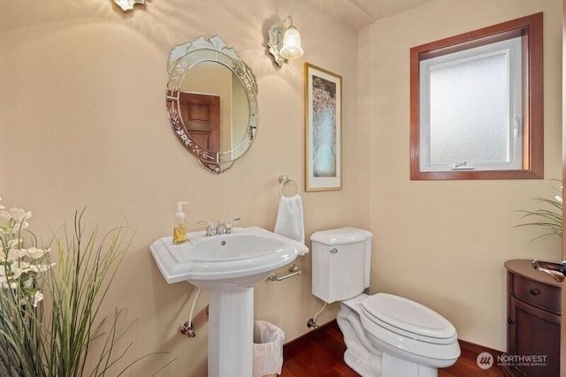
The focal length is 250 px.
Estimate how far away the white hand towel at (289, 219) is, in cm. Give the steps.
Edges: (297, 194), (299, 242)
Physical size ≈ 28.3 cm
Size in the image = √((299 − 297)² + (242 − 194)²) = 48 px
Distance = focal length × physical size / size in the image = 250 × 28.3 / 48 = 147.4 cm
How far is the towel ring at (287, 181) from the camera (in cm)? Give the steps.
Edges: (279, 190), (299, 190)
Physical size ≈ 13.2 cm
Size in the image = 299 − 279 = 20 px
Distance = focal length × physical size / size in the image = 250 × 13.2 / 20 = 165.0 cm
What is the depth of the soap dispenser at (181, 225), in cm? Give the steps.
Edges: (180, 201), (179, 243)
Physical size ≈ 18.9 cm
Size in the image = √((180 − 179)² + (243 − 201)²) = 42 px
Distance = focal length × physical size / size in the image = 250 × 18.9 / 42 = 112.5 cm
